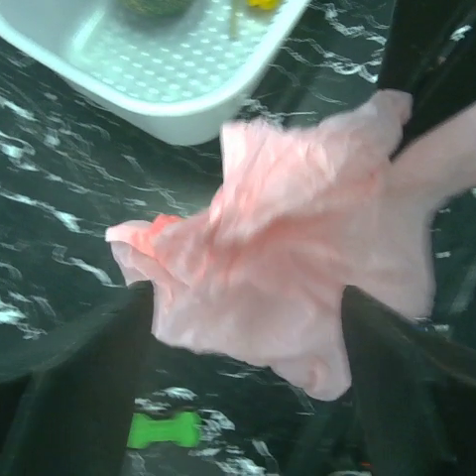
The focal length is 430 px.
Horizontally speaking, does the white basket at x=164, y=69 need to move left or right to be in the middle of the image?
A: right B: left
A: right

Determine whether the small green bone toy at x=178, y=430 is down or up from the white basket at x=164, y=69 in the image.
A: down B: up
A: down

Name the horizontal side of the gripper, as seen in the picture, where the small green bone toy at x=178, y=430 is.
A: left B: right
A: left

